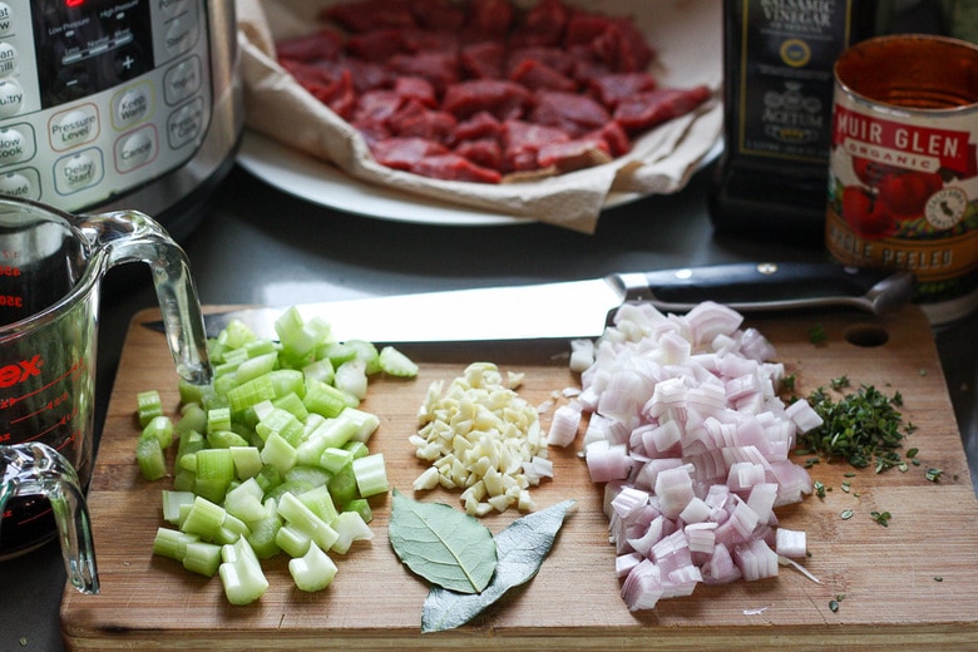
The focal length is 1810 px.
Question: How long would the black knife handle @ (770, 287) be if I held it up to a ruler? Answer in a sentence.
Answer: It measures roughly 13.2 cm.

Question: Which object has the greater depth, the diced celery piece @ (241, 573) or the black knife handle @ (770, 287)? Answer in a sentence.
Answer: The black knife handle lies farther out.

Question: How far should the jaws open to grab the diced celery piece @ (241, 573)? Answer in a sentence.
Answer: That'd be about 1.5 cm.

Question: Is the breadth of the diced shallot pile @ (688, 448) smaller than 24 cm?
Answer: yes

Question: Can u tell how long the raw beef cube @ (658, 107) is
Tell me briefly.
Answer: About 5.1 cm.

